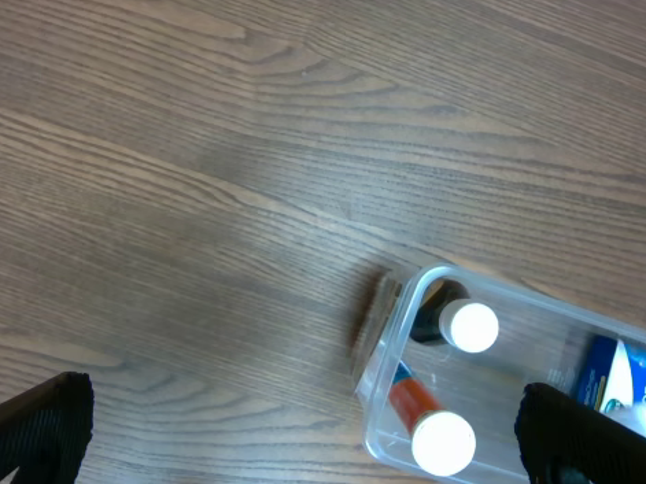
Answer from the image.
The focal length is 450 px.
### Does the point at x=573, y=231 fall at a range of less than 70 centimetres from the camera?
yes

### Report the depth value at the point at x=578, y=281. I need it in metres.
That's 0.402 metres.

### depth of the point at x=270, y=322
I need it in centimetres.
About 36.3 centimetres.

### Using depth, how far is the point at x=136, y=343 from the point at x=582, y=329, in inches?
Just about 15.1 inches.

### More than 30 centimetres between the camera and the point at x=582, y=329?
yes

